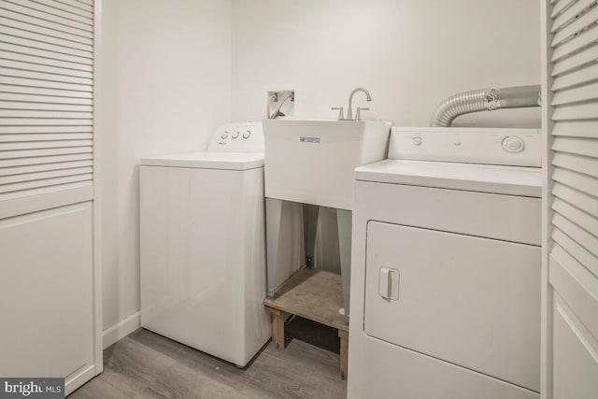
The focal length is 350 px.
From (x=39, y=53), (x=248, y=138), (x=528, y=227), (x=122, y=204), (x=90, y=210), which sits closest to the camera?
(x=528, y=227)

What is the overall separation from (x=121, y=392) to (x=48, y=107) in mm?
1186

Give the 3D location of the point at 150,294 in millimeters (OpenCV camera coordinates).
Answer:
(-798, 513, 1864)

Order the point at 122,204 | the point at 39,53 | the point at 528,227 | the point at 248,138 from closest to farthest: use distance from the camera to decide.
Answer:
the point at 528,227
the point at 39,53
the point at 122,204
the point at 248,138

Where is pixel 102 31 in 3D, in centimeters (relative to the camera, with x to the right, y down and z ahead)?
(-91, -78, 160)

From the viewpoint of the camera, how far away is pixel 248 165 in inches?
62.2

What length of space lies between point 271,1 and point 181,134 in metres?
1.06

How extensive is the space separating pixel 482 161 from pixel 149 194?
162cm

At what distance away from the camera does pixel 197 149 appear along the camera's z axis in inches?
88.5

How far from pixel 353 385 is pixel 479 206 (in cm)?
82

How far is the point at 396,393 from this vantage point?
4.09 ft

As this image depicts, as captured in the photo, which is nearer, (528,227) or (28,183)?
(528,227)

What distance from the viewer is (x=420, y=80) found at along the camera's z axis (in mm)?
1874

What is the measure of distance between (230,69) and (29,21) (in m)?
1.40

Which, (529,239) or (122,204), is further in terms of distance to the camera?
(122,204)

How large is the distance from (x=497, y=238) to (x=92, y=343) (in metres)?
1.66

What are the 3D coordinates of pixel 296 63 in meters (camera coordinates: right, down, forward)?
(-0.01, -0.87, 2.21)

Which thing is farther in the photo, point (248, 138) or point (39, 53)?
point (248, 138)

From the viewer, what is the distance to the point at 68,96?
52.3 inches

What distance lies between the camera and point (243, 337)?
1.62 metres

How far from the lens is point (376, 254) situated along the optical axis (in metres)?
1.24

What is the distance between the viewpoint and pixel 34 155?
1242 mm

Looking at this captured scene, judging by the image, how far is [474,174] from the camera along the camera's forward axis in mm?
1195
